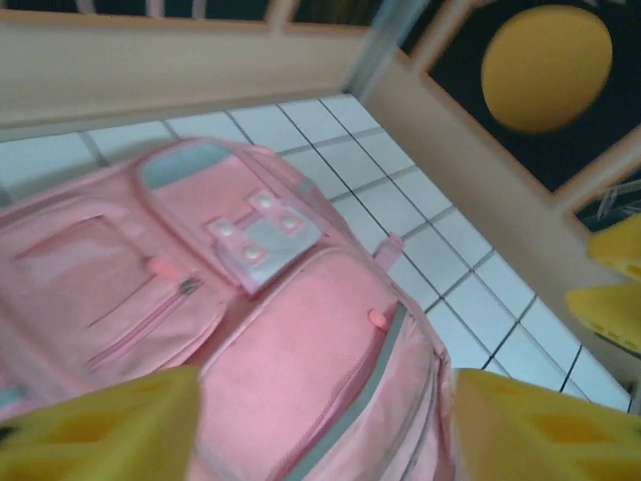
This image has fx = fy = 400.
I need the actual distance from the point at (536,202) to the point at (481,199), not the on-screen one.
A: 0.17 meters
B: 0.31 meters
C: 0.09 meters
C

the depth at the point at (157,173)?
A: 0.39 meters
B: 0.75 meters
A

Tell me which of the point at (639,254) and the point at (294,437) is more distant from the lens.
A: the point at (639,254)
B: the point at (294,437)
B

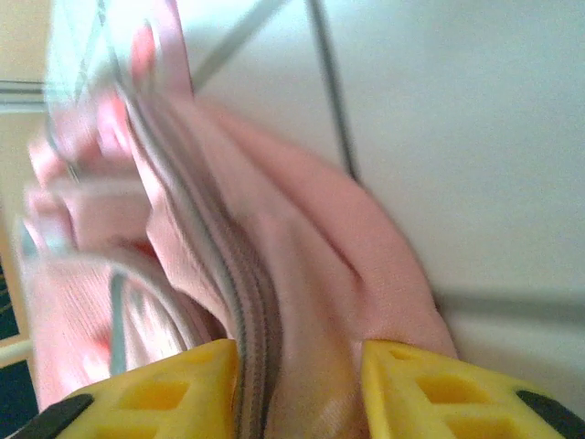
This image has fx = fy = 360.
I need the actual distance from the point at (219,423) to the point at (362,405), not the on-screen one.
A: 0.04 meters
B: 0.05 meters
C: 0.08 meters
D: 0.02 meters
A

the depth at the point at (219,423)?
A: 0.01 meters
B: 0.03 meters
C: 0.07 meters
D: 0.04 meters
C

Tell me which of the point at (577,147) and the point at (388,319) is more distant from the lens.
A: the point at (577,147)
B: the point at (388,319)
B

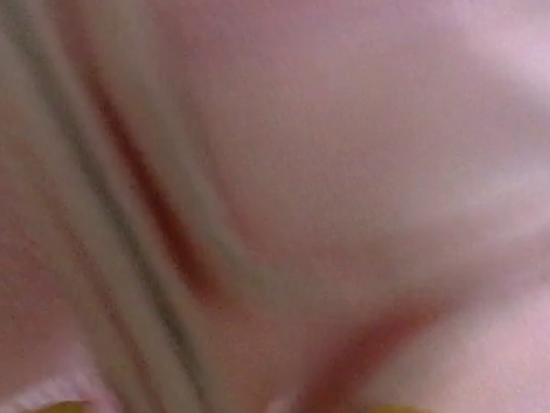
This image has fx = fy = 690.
I need the actual distance from the point at (99,308) to the point at (396,295), not the on-screen one.
A: 0.15 meters
B: 0.07 meters
C: 0.10 meters
D: 0.04 meters
D

the depth at the point at (477,229)?
A: 0.22 meters
B: 0.11 meters
B

